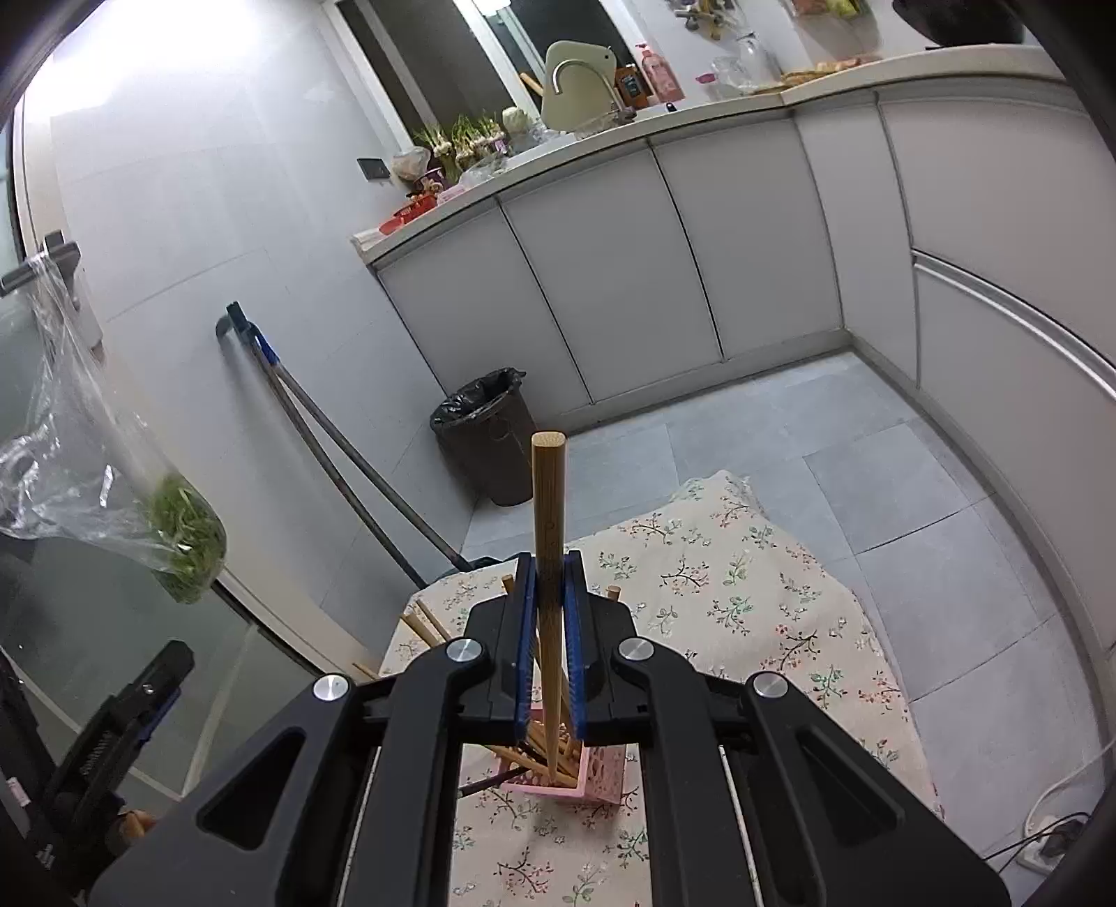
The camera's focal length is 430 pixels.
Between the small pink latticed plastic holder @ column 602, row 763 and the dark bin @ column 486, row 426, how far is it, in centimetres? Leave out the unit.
85.2
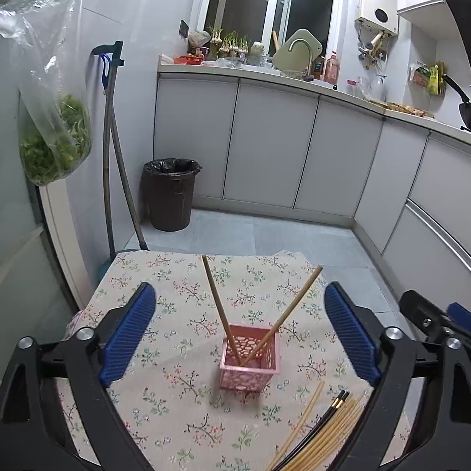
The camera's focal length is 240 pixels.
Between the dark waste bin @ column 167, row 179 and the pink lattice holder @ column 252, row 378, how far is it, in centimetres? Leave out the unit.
87.1
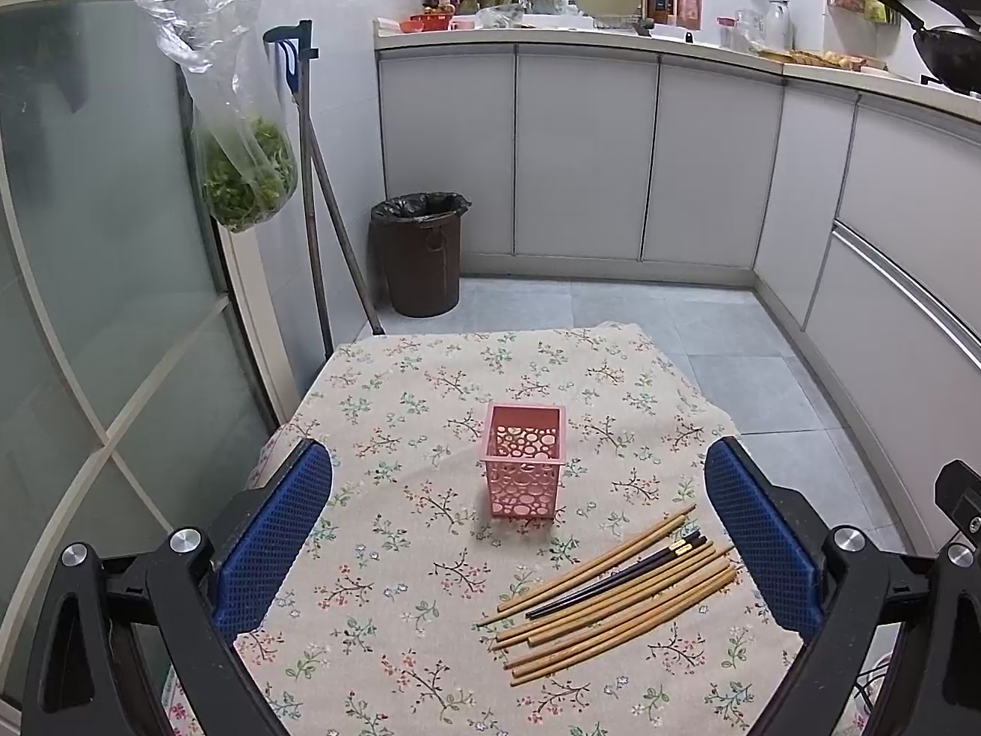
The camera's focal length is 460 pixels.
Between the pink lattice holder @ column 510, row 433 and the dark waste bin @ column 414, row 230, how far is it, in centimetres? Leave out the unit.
80.8
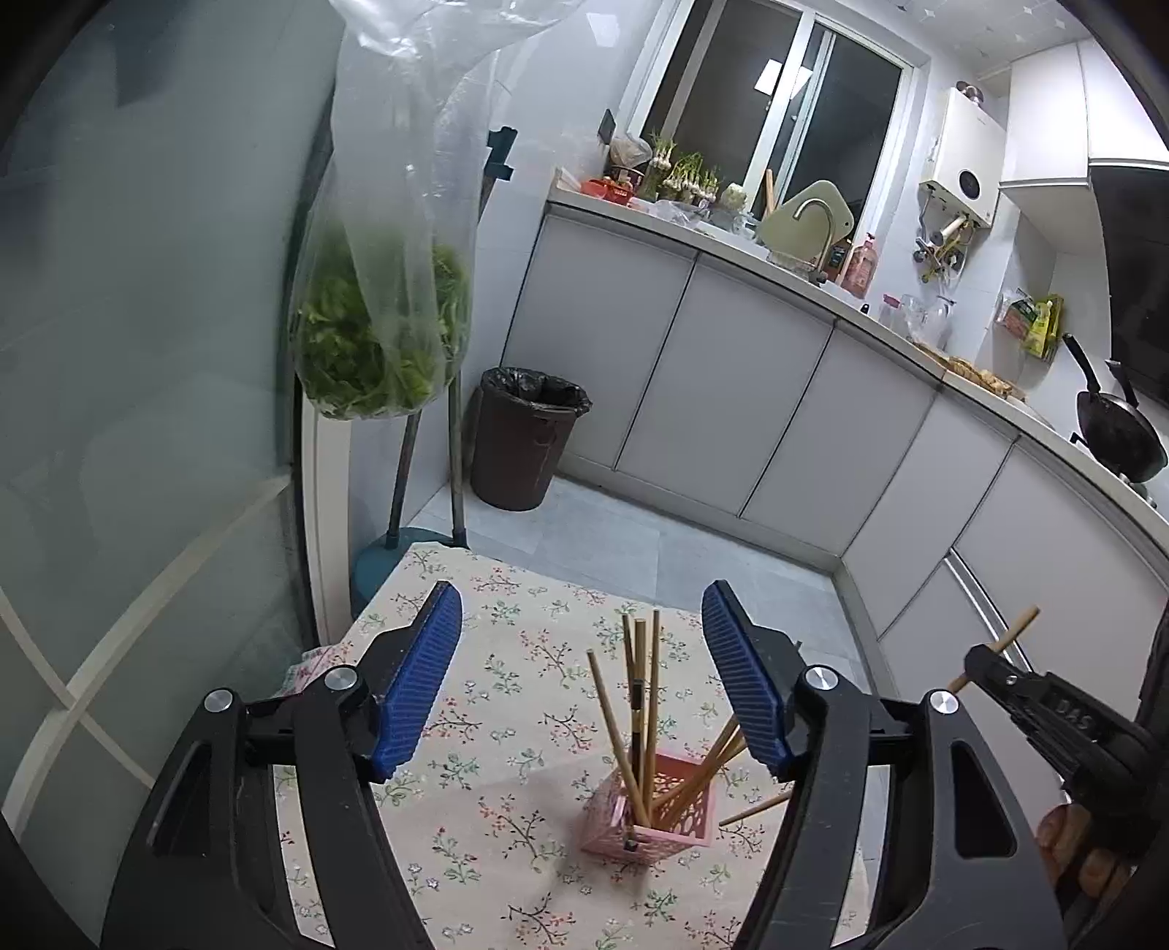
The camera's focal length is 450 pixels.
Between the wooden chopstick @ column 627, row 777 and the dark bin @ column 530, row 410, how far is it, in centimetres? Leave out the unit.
82.2
